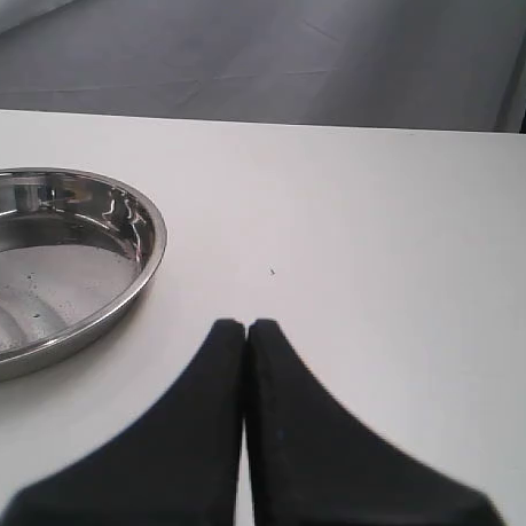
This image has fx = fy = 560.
Exercise: find the lateral displacement from the fingertips to the plate @ <152, 258>. I need it in millimetres. Answer in a sentence.
Seen from the wrist camera, the plate @ <152, 258> is offset from the fingertips by 56 mm left.
Given the gripper's current pointing direction, how far ahead of the fingertips is the plate @ <152, 258>? I need it in millimetres. Answer in a sentence.
Along the gripper's pointing direction, the plate @ <152, 258> lies ahead of the fingertips by 248 mm.
